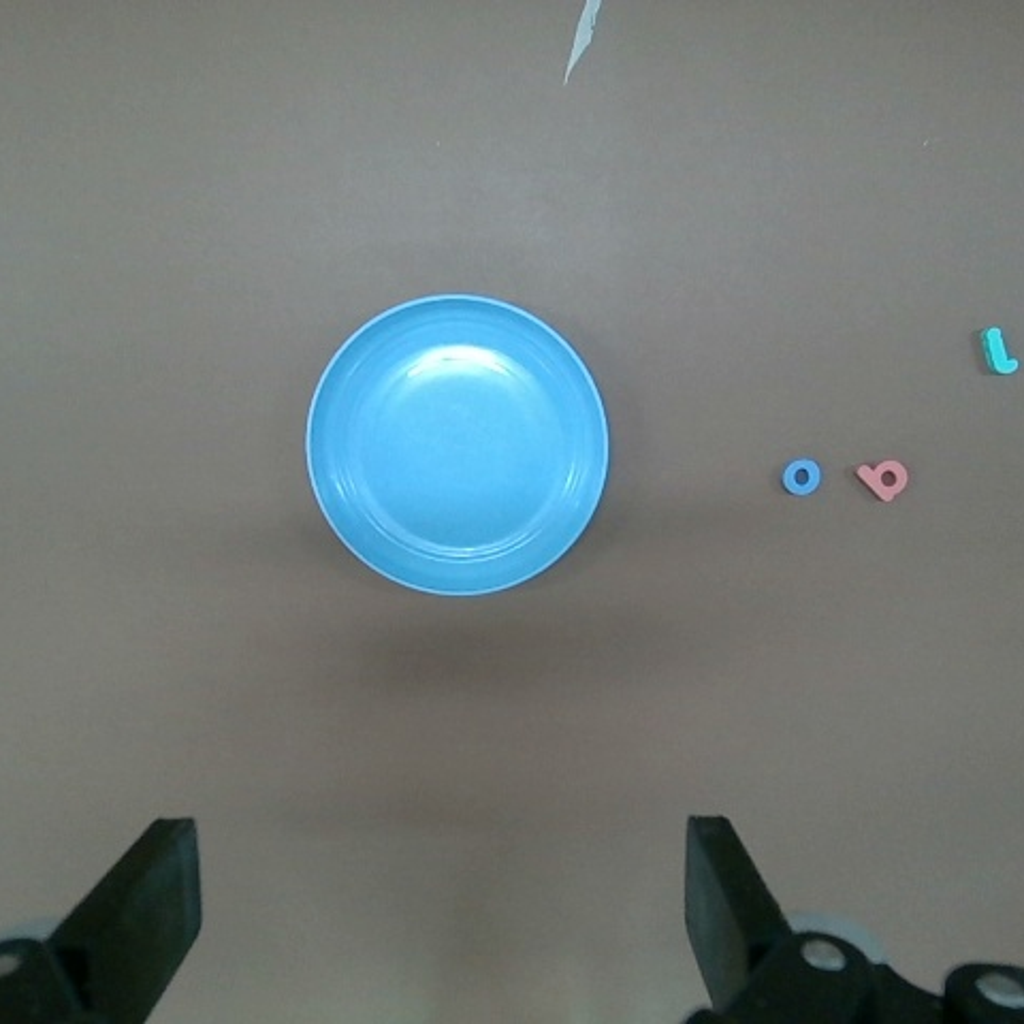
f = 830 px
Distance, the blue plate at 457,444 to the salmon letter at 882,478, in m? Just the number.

0.291

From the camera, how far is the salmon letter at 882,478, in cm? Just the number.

56.3

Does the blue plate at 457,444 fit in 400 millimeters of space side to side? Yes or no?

Yes.

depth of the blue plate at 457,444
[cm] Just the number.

55.8

